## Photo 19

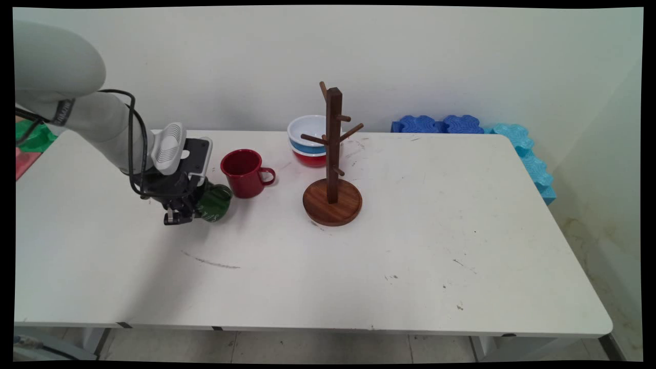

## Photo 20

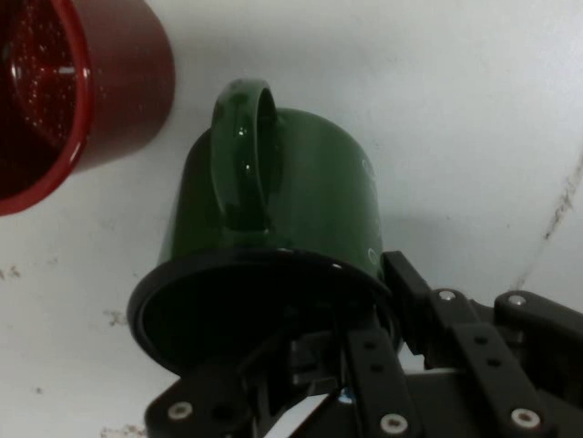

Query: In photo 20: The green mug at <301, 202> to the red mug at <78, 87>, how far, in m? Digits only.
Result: 0.080
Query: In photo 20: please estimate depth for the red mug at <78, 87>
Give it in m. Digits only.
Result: 0.175
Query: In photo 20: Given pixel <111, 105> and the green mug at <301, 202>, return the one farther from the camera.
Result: pixel <111, 105>
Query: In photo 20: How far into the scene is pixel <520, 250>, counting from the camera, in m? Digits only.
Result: 0.256
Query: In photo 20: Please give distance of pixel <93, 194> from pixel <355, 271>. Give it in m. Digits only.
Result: 0.177
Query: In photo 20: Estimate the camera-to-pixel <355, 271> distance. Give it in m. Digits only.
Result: 0.152
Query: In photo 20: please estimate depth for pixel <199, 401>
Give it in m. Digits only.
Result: 0.113
